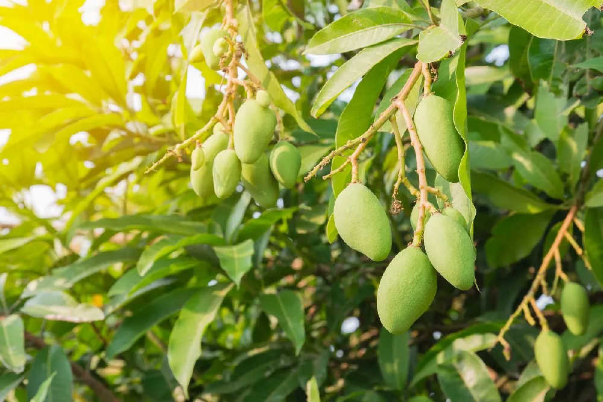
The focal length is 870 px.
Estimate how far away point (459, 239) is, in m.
0.784
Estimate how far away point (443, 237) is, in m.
0.782
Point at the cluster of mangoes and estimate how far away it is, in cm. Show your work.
Location: (438, 234)
Opposite edges: (396, 332), (436, 96)
Apparent size = sqrt((436 - 396)^2 + (332 - 96)^2) = 239 px
Real size: about 21.9 cm
Depth = focal length * real size / apparent size = 870 * 21.9 / 239 = 79.7 cm
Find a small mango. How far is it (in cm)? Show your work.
Location: (439, 136)
Opposite edges: (427, 96), (454, 182)
Apparent size = sqrt((454 - 427)^2 + (182 - 96)^2) = 90 px
Real size: about 8.3 cm
Depth = focal length * real size / apparent size = 870 * 8.3 / 90 = 80.2 cm
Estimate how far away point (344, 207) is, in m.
0.828
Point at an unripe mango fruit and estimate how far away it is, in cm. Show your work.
Location: (405, 290)
Opposite edges: (392, 333), (418, 250)
Apparent size = sqrt((418 - 392)^2 + (333 - 250)^2) = 87 px
Real size: about 8.0 cm
Depth = focal length * real size / apparent size = 870 * 8.0 / 87 = 80.0 cm
